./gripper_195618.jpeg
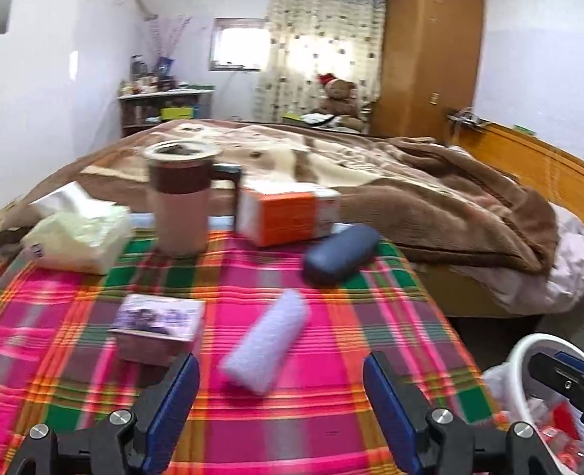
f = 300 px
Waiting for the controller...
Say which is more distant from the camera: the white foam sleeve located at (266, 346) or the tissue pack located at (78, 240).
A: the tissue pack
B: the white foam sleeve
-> A
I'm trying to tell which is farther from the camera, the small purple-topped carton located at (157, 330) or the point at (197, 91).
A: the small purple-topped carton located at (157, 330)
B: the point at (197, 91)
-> B
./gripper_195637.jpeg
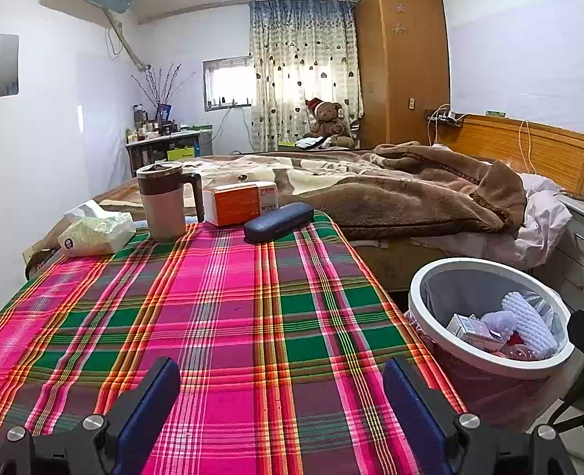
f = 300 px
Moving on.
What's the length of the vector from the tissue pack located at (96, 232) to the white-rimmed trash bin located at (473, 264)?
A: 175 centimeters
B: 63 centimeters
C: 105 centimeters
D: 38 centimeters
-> B
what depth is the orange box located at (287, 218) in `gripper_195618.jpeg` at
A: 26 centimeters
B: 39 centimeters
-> B
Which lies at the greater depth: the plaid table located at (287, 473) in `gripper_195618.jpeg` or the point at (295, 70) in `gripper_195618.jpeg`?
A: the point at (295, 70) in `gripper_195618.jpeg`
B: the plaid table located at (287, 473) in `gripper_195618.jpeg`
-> A
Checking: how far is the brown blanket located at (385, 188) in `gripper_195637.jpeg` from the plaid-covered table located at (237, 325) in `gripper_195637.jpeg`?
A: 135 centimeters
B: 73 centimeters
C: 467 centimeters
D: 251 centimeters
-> B
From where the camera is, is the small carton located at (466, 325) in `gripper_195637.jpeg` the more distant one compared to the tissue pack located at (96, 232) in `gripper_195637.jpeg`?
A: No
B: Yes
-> A
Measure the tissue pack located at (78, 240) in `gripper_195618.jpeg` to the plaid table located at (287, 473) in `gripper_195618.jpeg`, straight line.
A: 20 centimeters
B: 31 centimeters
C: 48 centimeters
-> B
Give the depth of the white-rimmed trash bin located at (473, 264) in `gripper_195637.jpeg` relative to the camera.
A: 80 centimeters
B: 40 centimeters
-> B
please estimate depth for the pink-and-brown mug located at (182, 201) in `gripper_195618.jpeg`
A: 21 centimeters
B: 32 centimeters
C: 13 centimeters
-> B
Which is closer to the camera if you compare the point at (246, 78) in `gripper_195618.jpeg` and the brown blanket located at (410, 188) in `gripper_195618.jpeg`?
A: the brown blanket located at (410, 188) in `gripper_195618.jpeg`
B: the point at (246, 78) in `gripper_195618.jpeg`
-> A
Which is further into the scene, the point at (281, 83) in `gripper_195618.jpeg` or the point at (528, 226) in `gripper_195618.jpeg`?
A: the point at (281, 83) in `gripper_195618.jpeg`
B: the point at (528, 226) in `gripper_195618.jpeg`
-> A
